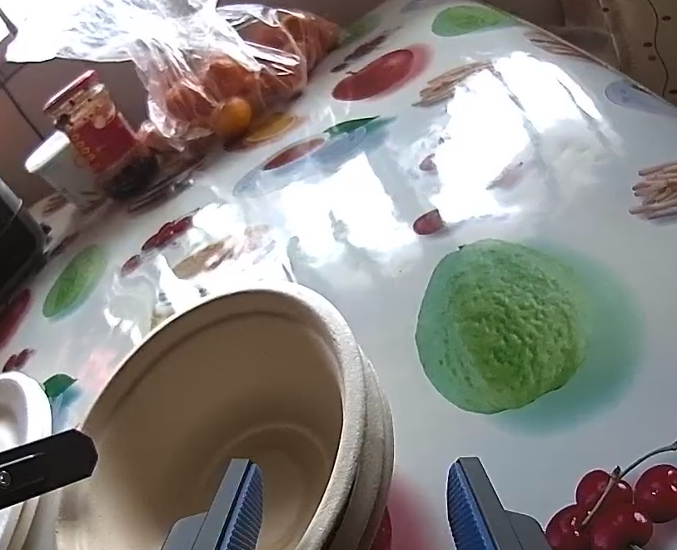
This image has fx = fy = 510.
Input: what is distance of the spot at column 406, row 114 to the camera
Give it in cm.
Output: 36.2 cm from the camera.
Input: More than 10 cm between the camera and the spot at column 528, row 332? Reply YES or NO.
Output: YES
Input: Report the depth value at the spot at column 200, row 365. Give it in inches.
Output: Maybe 7.7 in.
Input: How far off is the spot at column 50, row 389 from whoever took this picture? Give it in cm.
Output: 32.0 cm from the camera.
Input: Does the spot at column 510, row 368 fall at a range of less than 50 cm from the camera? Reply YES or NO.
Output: YES
